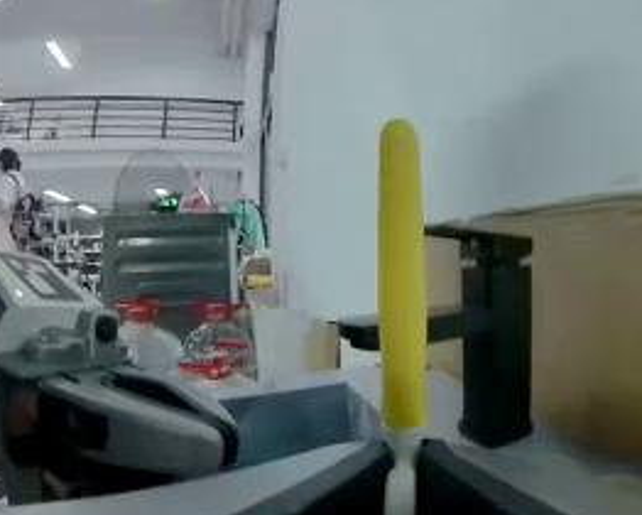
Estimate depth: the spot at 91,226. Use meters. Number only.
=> 5.719
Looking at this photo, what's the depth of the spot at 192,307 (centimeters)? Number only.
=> 134.2
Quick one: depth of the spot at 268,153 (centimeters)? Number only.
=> 517.4
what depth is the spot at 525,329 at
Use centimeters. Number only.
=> 26.1
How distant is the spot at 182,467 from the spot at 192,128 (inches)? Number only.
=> 267.4
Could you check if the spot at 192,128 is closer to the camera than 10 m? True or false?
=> True.
